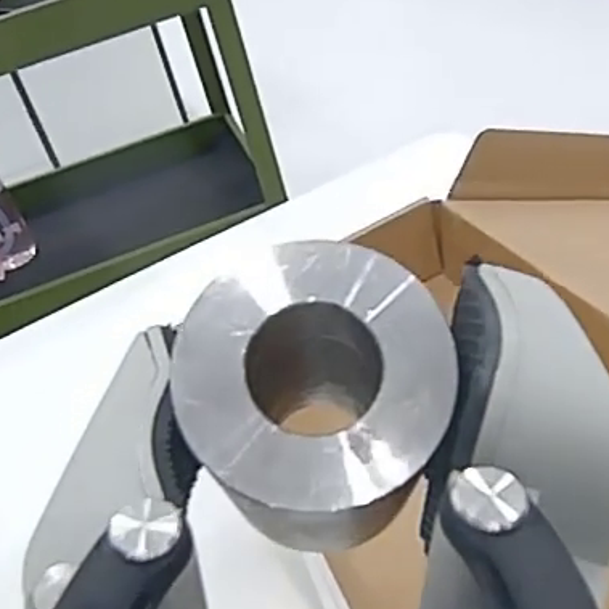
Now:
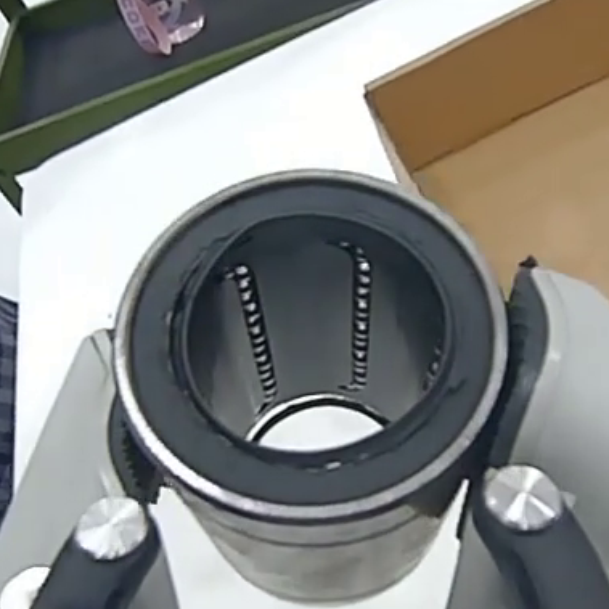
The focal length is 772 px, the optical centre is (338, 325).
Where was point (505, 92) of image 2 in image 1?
hidden
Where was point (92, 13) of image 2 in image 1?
out of view
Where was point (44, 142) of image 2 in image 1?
out of view
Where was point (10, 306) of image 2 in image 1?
out of view
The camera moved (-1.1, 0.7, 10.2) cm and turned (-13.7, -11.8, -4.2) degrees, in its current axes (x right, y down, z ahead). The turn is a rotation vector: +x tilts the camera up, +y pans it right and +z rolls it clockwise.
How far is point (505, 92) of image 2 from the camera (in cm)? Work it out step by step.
Same point in image 1: hidden, so can't triangulate
Estimated depth ≈ 43.7 cm
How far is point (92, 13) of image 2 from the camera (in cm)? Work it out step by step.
Same point in image 1: out of view, so can't triangulate
Estimated depth ≈ 118.1 cm
